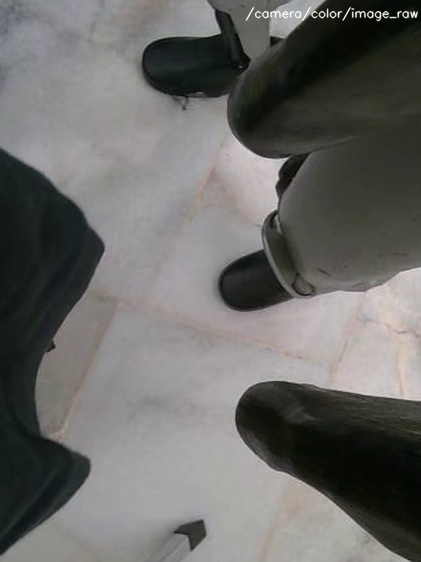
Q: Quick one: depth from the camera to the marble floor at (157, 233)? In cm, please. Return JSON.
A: {"answer_cm": 58.2}
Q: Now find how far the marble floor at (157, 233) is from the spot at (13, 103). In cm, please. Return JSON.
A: {"answer_cm": 22.5}
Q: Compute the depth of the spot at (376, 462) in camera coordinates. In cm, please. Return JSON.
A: {"answer_cm": 5.9}
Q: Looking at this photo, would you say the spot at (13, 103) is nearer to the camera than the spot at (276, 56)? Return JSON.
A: {"answer": false}
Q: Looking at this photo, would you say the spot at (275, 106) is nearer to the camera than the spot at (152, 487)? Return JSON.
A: {"answer": true}
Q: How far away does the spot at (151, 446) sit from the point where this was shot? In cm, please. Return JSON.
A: {"answer_cm": 56.0}
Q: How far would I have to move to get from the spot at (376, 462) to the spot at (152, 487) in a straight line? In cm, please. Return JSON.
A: {"answer_cm": 55.1}
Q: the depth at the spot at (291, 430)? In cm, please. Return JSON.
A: {"answer_cm": 7.5}
